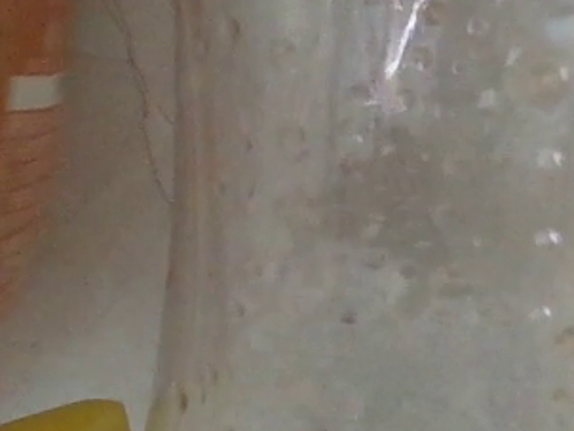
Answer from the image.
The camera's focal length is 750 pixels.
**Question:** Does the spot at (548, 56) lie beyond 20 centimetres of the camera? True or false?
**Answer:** false

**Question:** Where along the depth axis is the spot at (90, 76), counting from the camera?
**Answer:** About 10.8 centimetres.

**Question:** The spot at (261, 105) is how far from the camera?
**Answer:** It's about 10.4 centimetres away.

